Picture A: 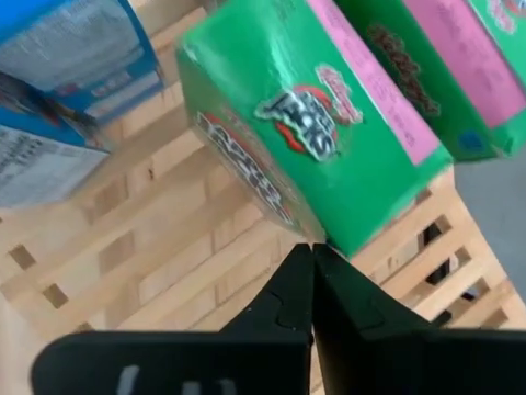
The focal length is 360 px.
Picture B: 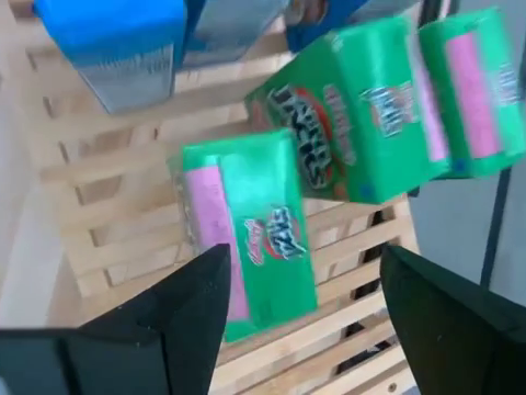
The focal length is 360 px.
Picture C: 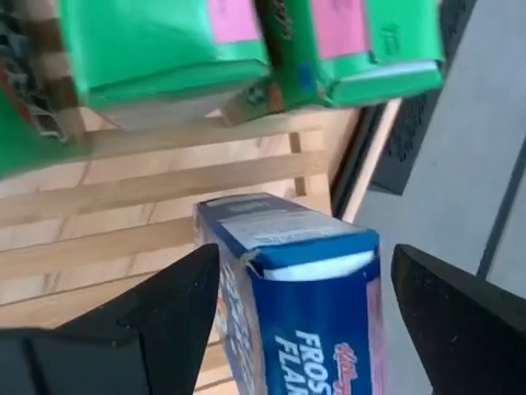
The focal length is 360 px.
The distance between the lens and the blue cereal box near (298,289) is 88 mm.
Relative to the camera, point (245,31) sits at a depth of 80 mm.
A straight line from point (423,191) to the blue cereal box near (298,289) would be 1583 mm long.
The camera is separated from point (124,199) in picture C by 192 mm.
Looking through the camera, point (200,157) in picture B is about 131 mm away.
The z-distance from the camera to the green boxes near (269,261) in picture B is 136 mm.
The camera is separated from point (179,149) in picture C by 199 mm.
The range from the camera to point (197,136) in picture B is 235 mm.
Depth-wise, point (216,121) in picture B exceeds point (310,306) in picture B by 100 mm.
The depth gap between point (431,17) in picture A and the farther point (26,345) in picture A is 251 mm.
